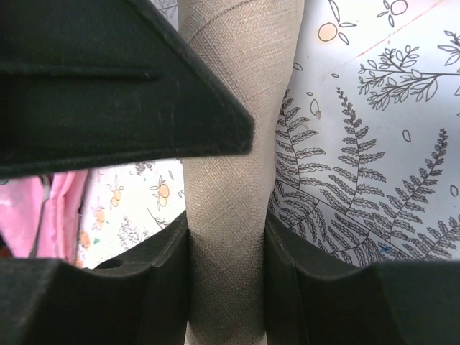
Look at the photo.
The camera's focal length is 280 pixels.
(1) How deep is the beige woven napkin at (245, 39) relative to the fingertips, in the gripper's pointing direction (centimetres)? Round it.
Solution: It's 2 centimetres.
